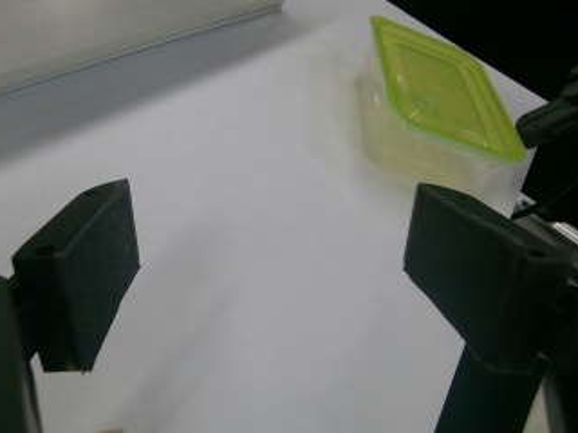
[request] If the robot was trying to centre the box at (438, 127), did its aim overshoot to the right?
[reply] no
[request] Would a gripper entering from the left border of the photo reach the lid sooner than one entering from the right border?
[reply] no
